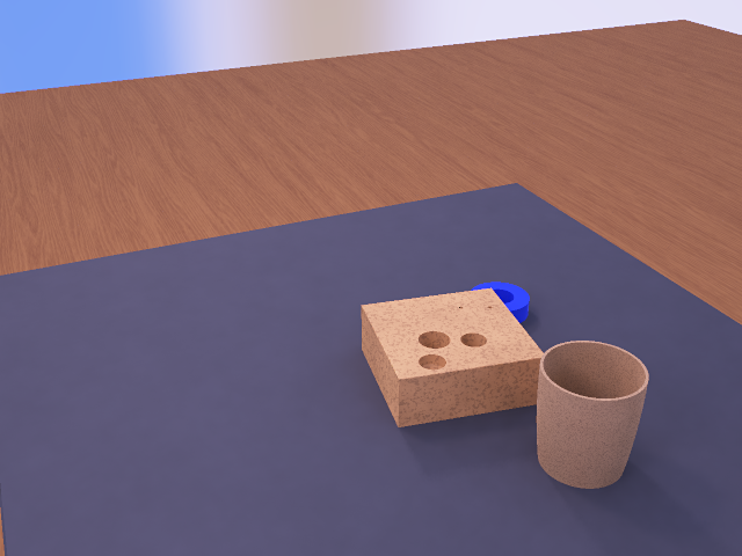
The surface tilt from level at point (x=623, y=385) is 88°.
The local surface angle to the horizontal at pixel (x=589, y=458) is 85°.
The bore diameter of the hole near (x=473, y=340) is 0.025 m.
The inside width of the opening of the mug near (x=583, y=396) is 0.080 m.
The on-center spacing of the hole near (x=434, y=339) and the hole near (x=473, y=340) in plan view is 0.037 m.
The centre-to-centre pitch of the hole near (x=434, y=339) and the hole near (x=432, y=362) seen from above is 0.037 m.
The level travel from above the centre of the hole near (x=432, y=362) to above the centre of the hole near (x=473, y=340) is 0.055 m.
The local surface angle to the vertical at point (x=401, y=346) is 90°.
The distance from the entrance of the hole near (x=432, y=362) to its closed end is 0.010 m.
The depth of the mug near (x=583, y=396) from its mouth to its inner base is 0.090 m.
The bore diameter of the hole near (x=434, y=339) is 0.030 m.
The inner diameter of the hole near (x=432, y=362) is 0.025 m.
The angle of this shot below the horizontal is 28°.
